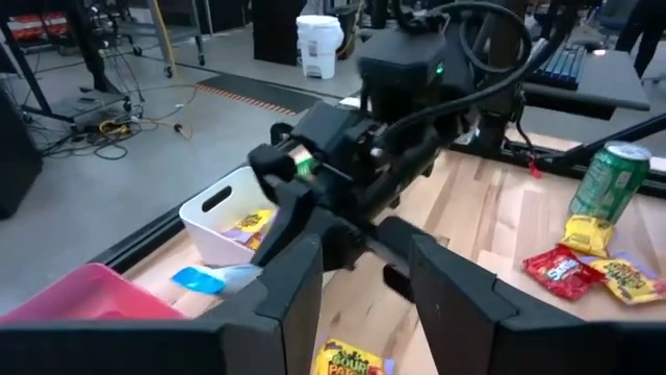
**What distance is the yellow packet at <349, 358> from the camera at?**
Approx. 0.333m

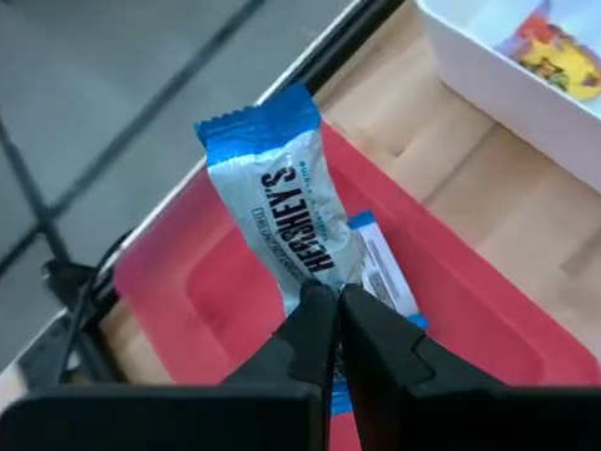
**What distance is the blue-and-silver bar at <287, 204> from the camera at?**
Approx. 0.095m

